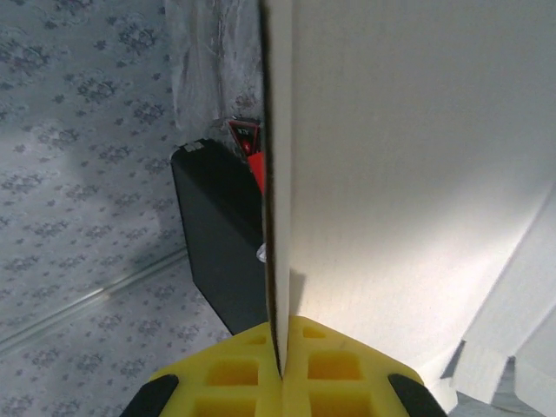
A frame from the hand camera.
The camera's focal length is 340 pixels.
Input: Estimate depth: the spot at pixel column 47, row 161.
a) 48 centimeters
b) 206 centimeters
c) 126 centimeters
d) 78 centimeters
Output: a) 48 centimeters
Input: Where along the depth axis is the spot at pixel column 195, row 33, counting from the camera?
a) 100 centimeters
b) 38 centimeters
c) 162 centimeters
d) 62 centimeters
Output: b) 38 centimeters
Input: Along the viewing direction, how far away is the spot at pixel column 241, row 249?
a) 8 centimeters
b) 21 centimeters
c) 13 centimeters
d) 36 centimeters
Output: d) 36 centimeters
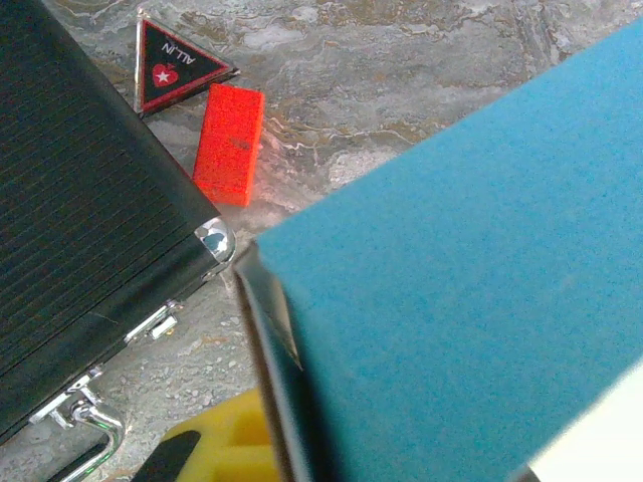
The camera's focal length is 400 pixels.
Input: Estimate depth: the spot at pixel column 122, row 142.
a) 10 centimeters
b) 6 centimeters
c) 17 centimeters
d) 4 centimeters
Output: c) 17 centimeters
Input: Where along the depth axis is the spot at pixel column 69, row 247, counting from the camera?
a) 16 centimeters
b) 27 centimeters
c) 78 centimeters
d) 46 centimeters
Output: a) 16 centimeters
Input: Along the viewing direction, how far away is the spot at pixel column 573, row 44?
a) 19 centimeters
b) 31 centimeters
Output: b) 31 centimeters
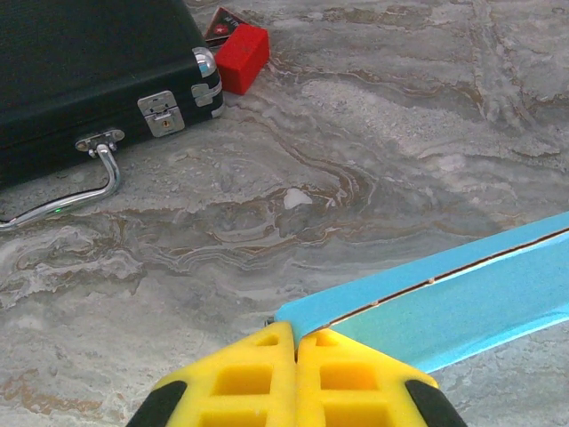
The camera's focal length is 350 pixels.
Input: Estimate depth: the spot at pixel column 508, row 406.
a) 5 centimeters
b) 20 centimeters
c) 10 centimeters
Output: b) 20 centimeters
Input: Where along the depth axis is the spot at pixel column 36, row 239, counting from the camera?
a) 61 centimeters
b) 40 centimeters
c) 94 centimeters
d) 26 centimeters
Output: d) 26 centimeters
Input: Along the viewing direction, how far away is the spot at pixel column 385, row 170?
a) 28 centimeters
b) 44 centimeters
Output: a) 28 centimeters
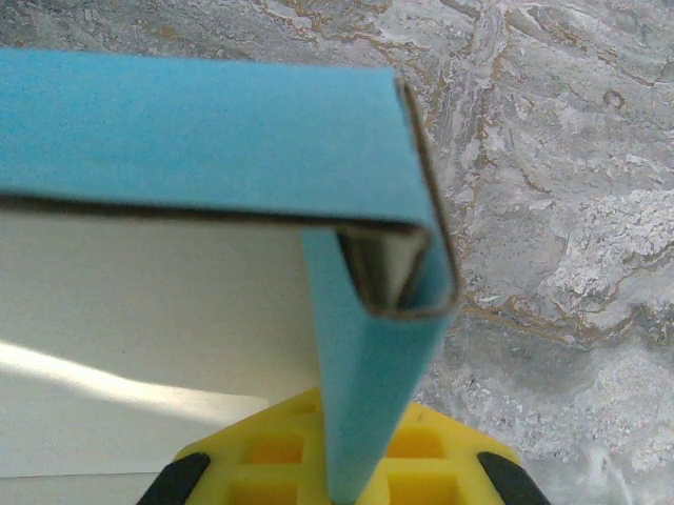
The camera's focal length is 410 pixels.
Input: Estimate depth: the spot at pixel column 512, row 298.
a) 19 centimeters
b) 31 centimeters
Output: a) 19 centimeters
Input: Where along the depth axis is the spot at pixel column 486, row 64, counting from the camera?
a) 6 centimeters
b) 21 centimeters
c) 11 centimeters
d) 3 centimeters
Output: b) 21 centimeters
Input: Along the viewing direction, how far away is the spot at pixel column 478, row 384?
a) 8 centimeters
b) 5 centimeters
c) 12 centimeters
d) 18 centimeters
Output: d) 18 centimeters
